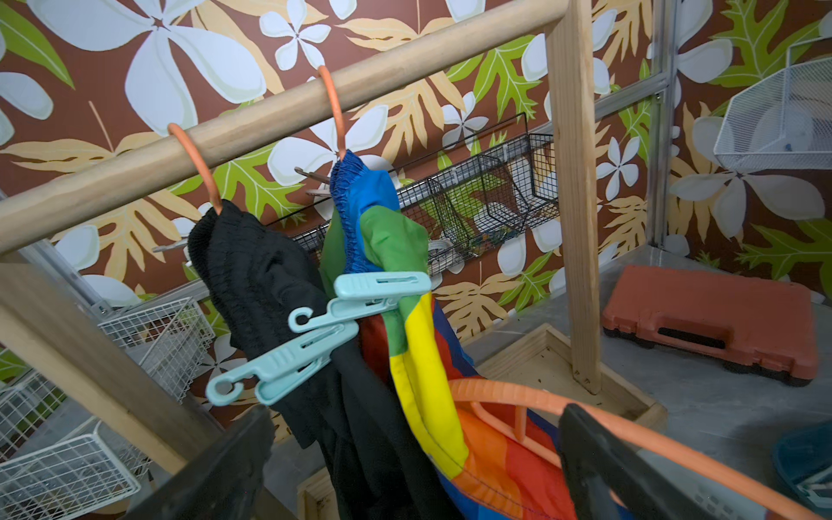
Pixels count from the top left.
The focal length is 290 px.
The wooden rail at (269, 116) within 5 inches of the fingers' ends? nope
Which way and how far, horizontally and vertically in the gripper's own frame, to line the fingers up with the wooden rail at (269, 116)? left 4.3 inches, up 3.0 inches
